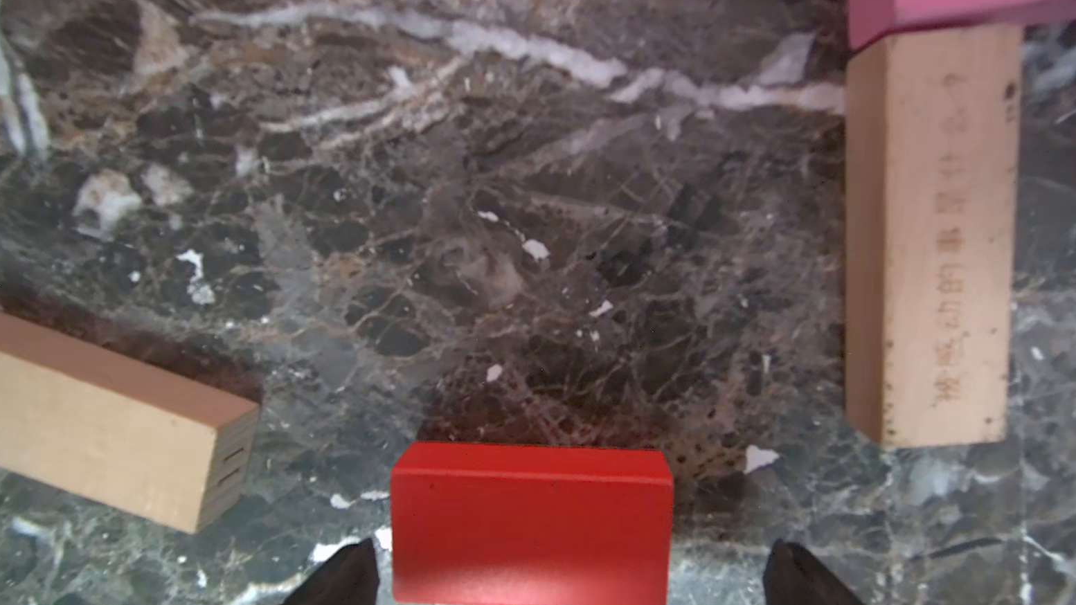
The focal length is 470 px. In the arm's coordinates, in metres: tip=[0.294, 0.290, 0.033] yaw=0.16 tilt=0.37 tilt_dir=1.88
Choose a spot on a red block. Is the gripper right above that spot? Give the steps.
Red block: at (530, 529)
Spot straight below the gripper: (569, 565)
Offset right in the picture ≈ -0.008 m
Offset up in the picture ≈ 0.006 m
Picture right, in the arm's axes = (cos(yaw), sin(yaw)) = (cos(0.16), sin(0.16)) = (0.987, 0.159)
Picture up, in the arm's axes = (-sin(yaw), cos(yaw)) = (-0.159, 0.987)
Move = offset right × picture right + offset up × picture up = -0.008 × (0.987, 0.159) + 0.006 × (-0.159, 0.987) = (-0.009, 0.005) m
Target = tip + move = (0.294, 0.290) + (-0.009, 0.005) = (0.285, 0.295) m
Length of the move = √((-0.009)² + 0.005²) = 0.010 m
Lined up (within 0.02 m)? 0.010 < 0.02, so yes
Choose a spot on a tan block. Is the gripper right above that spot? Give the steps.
Tan block: at (930, 234)
Spot straight below the gripper: (569, 565)
Offset right in the picture ≈ 0.070 m
Offset up in the picture ≈ 0.063 m
Picture right, in the arm's axes = (cos(yaw), sin(yaw)) = (cos(0.16), sin(0.16)) = (0.987, 0.159)
Picture up, in the arm's axes = (-sin(yaw), cos(yaw)) = (-0.159, 0.987)
Move = offset right × picture right + offset up × picture up = 0.070 × (0.987, 0.159) + 0.063 × (-0.159, 0.987) = (0.059, 0.073) m
Target = tip + move = (0.294, 0.290) + (0.059, 0.073) = (0.353, 0.363) m
Length of the move = √(0.059² + 0.073²) = 0.094 m
Lined up (within 0.02 m)? 0.094 ≥ 0.02, so no
